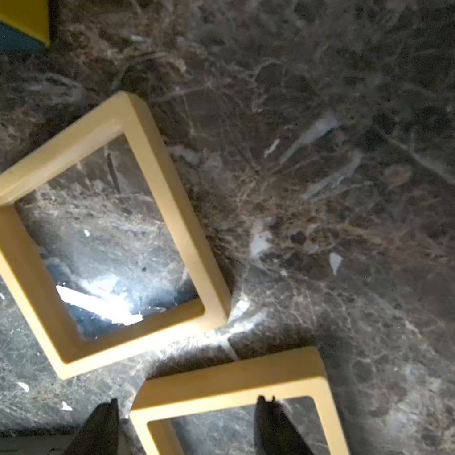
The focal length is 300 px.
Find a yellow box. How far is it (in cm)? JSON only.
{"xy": [123, 115], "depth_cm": 10.5}
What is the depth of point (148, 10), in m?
0.11
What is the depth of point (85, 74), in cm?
12.4
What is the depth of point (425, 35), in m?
0.10
